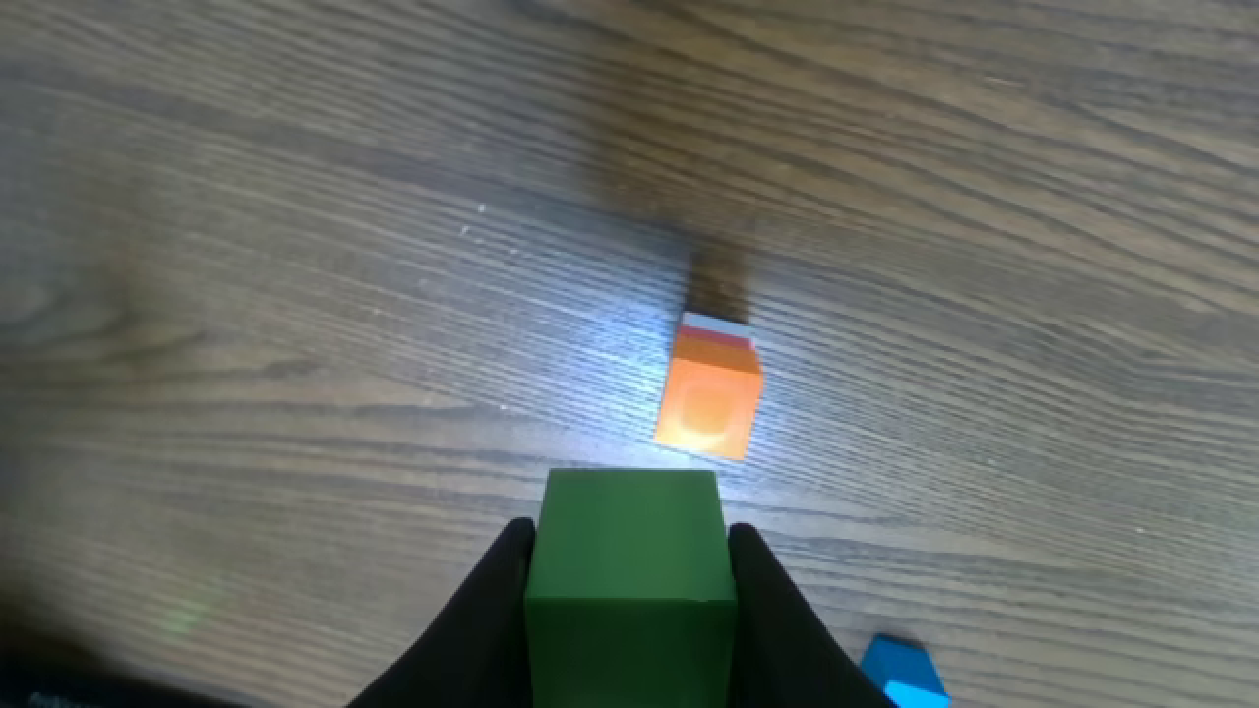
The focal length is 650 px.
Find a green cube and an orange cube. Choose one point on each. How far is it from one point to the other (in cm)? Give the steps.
Green cube: pixel (632, 581), depth ≈ 7.7 cm
Orange cube: pixel (715, 382), depth ≈ 20.4 cm
Difference across the image ≈ 3.4 cm
Depth difference = 20.4 - 7.7 = 12.7 cm
Straight-line distance = √(difference across the image² + depth difference²) = √(3.4² + 12.7²) = 13.1 cm
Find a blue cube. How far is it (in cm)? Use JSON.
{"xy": [898, 667], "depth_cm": 26.6}
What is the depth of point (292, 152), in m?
0.25
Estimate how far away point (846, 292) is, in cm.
24.1
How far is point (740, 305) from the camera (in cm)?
24.6
